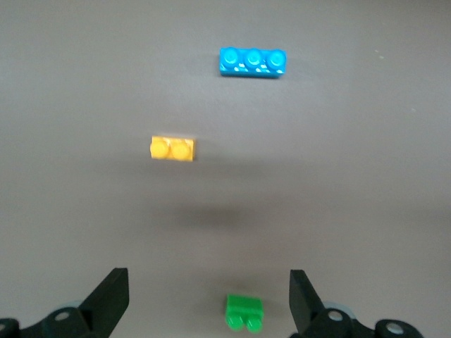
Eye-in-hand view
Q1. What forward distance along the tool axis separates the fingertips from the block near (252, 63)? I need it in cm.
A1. 22.6 centimeters

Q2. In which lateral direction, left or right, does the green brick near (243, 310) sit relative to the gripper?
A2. right

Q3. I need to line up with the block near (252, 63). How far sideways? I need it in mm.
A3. 44 millimeters to the right

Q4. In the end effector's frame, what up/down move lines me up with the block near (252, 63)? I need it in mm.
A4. 192 millimeters up

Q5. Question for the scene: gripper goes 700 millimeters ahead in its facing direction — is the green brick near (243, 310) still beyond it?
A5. no

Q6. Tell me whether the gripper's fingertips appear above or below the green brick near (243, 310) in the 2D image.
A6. above

